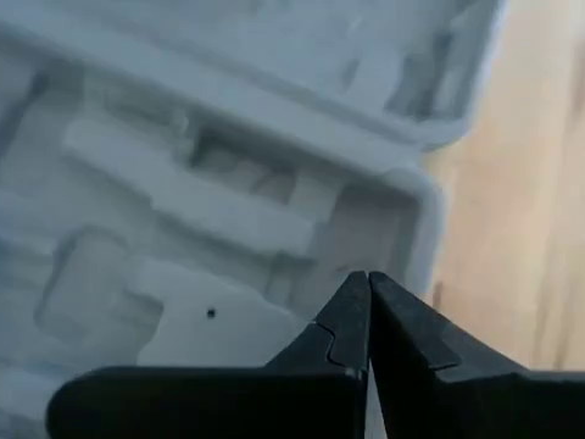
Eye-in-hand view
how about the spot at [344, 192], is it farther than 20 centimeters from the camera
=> No.
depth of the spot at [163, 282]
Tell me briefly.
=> Close to 12.0 centimeters.
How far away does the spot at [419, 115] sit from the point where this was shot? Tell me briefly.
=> 13.8 centimeters from the camera.
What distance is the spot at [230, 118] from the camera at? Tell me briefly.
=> About 12.1 centimeters.
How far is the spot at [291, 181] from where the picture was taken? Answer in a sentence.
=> It's about 13.4 centimeters away.
